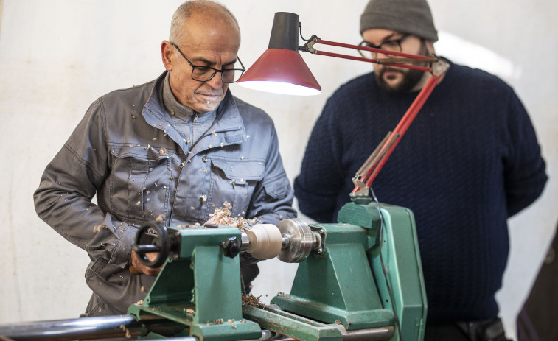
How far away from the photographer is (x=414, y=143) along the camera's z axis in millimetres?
2227

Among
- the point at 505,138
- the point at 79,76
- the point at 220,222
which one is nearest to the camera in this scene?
the point at 220,222

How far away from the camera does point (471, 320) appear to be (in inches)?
88.3

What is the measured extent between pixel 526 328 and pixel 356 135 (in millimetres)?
1178

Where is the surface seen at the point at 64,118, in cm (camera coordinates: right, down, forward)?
(-63, -15, 174)

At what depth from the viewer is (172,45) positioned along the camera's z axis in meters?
1.71

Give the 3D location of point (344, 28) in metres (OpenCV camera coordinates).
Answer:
(0.27, -0.59, 2.48)

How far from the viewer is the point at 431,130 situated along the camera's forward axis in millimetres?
2244

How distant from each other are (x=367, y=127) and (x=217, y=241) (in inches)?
43.4

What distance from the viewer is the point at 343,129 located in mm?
2266

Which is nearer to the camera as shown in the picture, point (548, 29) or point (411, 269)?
point (411, 269)

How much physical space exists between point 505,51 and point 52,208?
2.64 m

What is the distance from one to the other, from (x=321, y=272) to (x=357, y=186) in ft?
0.99

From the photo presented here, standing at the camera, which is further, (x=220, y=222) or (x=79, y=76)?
(x=79, y=76)

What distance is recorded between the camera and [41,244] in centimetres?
174

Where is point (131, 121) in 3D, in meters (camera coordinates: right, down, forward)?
(-0.42, -0.14, 1.67)

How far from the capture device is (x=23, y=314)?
1.75 meters

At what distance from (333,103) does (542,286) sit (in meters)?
1.29

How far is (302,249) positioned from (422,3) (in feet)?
4.08

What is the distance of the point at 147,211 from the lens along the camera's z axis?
1669 mm

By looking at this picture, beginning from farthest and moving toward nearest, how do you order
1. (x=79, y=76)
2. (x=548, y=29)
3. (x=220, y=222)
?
1. (x=548, y=29)
2. (x=79, y=76)
3. (x=220, y=222)

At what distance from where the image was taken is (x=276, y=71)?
160cm

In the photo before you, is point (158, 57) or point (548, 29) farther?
point (548, 29)
